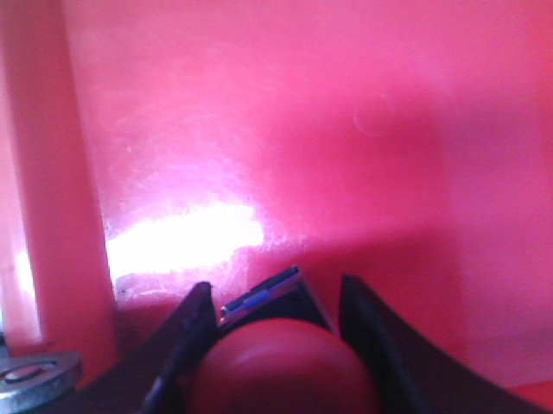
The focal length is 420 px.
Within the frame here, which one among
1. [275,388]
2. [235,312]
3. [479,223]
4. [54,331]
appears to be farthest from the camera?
[479,223]

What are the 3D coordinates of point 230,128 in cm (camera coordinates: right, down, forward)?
(-1.7, -2.7, 16.4)

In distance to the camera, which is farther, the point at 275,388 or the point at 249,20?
the point at 249,20

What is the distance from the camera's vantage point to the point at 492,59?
0.528ft

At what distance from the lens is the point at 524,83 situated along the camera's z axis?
0.160 m

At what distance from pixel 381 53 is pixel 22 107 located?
129 millimetres

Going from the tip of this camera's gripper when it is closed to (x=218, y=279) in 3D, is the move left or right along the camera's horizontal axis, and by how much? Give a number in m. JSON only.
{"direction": "left", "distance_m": 0.024}

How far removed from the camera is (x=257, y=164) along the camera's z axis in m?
0.164

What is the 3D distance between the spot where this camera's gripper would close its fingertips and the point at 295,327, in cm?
2.9

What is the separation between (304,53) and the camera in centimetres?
16.4

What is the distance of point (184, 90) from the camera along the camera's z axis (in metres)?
0.165

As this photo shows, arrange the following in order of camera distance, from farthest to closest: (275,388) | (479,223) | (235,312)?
(479,223)
(235,312)
(275,388)

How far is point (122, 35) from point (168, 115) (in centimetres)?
3.5

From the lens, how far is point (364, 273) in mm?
162

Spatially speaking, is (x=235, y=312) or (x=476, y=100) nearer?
(x=235, y=312)

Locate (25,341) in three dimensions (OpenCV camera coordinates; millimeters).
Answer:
(-77, 45, 134)

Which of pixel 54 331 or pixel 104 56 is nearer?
pixel 54 331

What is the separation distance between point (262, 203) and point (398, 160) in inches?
2.15

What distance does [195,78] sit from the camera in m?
0.165

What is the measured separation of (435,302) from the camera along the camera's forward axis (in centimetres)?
16.0

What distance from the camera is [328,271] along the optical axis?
0.162m

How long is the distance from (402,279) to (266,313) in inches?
2.71

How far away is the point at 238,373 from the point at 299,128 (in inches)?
4.07

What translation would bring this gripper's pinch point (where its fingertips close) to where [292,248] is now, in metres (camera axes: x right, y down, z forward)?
(0.004, -0.012, 0.046)

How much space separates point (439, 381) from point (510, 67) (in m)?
0.136

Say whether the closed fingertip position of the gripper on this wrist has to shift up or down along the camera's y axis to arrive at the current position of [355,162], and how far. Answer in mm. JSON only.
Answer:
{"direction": "up", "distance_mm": 45}

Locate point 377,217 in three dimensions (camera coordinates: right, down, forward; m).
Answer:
(0.039, 0.008, 0.162)
